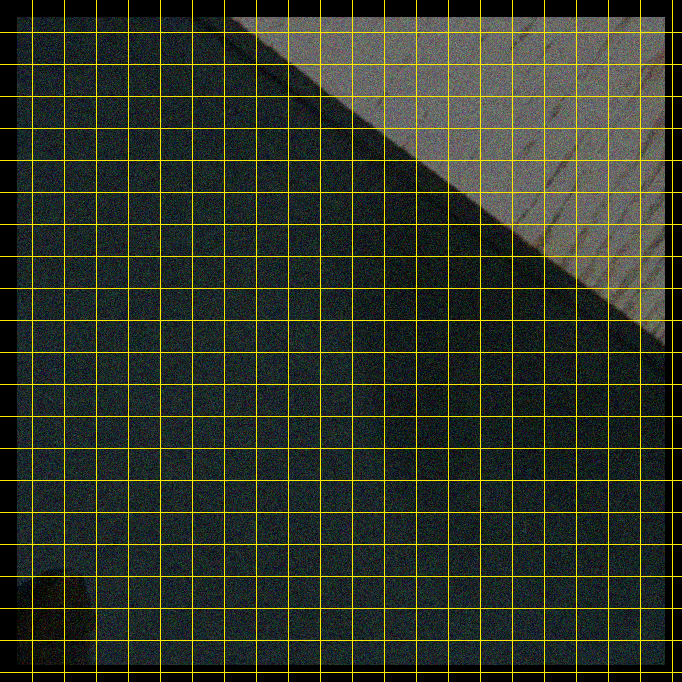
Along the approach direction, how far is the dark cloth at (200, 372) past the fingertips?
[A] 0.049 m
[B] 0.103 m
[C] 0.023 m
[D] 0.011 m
B
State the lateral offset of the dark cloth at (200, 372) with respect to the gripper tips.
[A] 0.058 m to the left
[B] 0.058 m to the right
A
